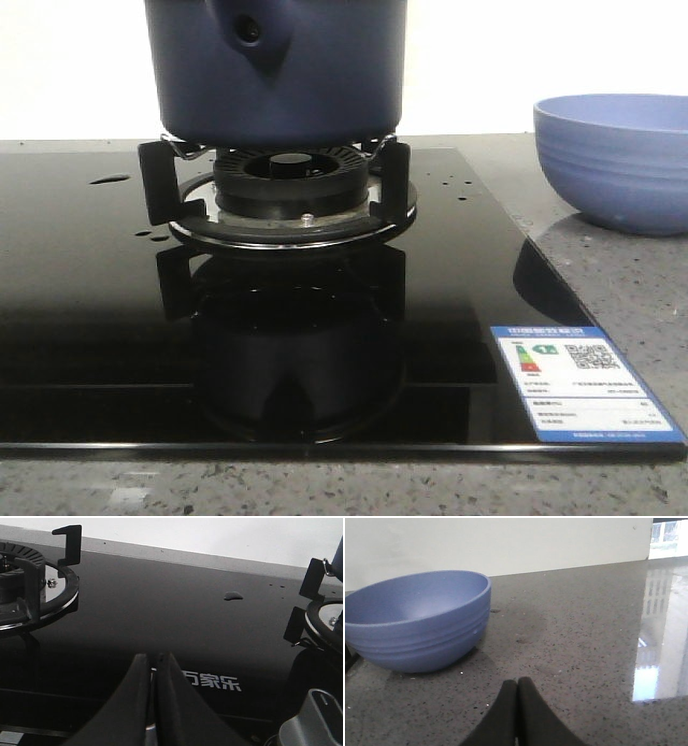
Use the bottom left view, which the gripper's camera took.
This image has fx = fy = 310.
Q1. How much does the wrist need to advance for the fingertips to be even with the control knob near (x=318, y=727), in cm?
A1. Estimated 2.9 cm.

Q2. Lateral shift needed to align the end effector with the control knob near (x=318, y=727), in cm?
A2. It's 8.5 cm right.

Q3. How far vertically does the control knob near (x=318, y=727) sit from the gripper's forward line, in the gripper's own frame, in cm?
A3. 5.3 cm down.

